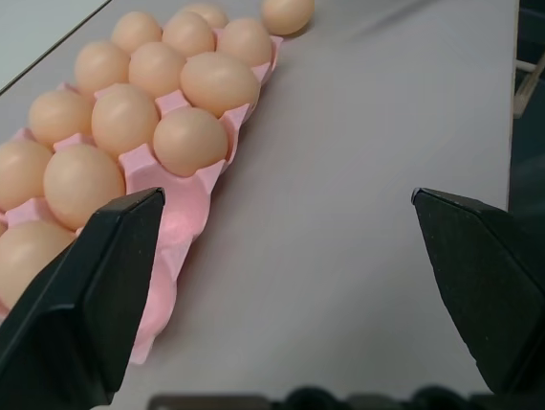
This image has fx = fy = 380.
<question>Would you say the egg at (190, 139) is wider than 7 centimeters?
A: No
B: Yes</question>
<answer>A: No</answer>
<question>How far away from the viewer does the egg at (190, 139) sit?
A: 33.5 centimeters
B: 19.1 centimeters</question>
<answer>B: 19.1 centimeters</answer>
